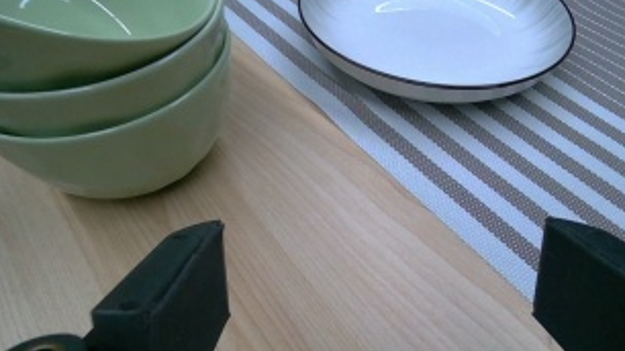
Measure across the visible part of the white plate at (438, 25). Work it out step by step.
Physical size ≈ 16.6 cm
Edges: (311, 35), (572, 35)
Size in pixels = 572 − 311 = 261 px
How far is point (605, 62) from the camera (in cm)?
31.7
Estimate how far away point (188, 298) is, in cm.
7.6
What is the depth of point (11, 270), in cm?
20.1
